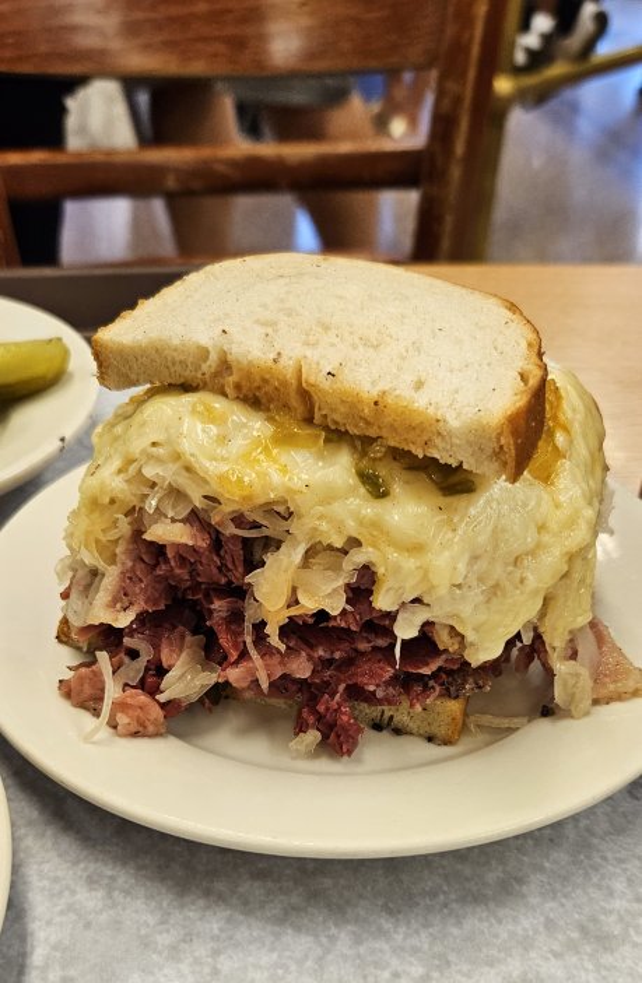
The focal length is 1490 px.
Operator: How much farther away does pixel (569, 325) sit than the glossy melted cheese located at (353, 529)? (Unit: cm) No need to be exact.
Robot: 19
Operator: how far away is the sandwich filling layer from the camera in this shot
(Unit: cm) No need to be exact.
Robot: 37
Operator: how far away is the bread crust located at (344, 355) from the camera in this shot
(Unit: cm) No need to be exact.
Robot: 38
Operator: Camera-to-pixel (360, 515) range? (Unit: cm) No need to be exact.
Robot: 36
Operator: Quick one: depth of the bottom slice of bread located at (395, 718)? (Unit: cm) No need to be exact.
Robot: 38
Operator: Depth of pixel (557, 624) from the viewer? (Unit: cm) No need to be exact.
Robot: 37
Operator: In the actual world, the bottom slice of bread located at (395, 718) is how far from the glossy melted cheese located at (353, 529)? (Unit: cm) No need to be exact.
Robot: 5
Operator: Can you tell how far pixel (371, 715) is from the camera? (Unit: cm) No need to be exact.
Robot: 38
